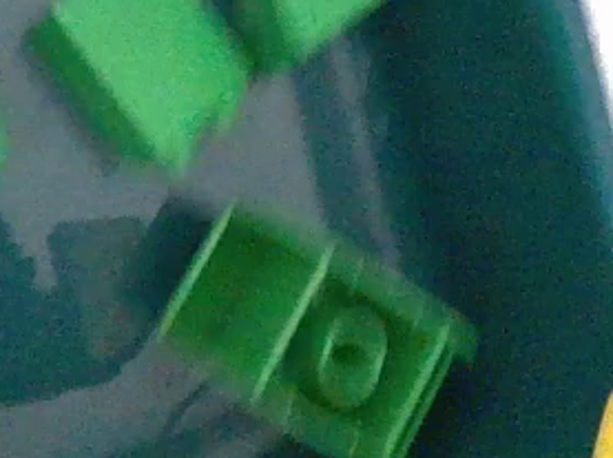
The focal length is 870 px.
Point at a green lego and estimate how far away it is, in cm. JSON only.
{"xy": [333, 348], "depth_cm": 16.9}
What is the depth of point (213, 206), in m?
0.20
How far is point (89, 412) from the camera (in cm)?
19.4
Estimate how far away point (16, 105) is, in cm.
19.4
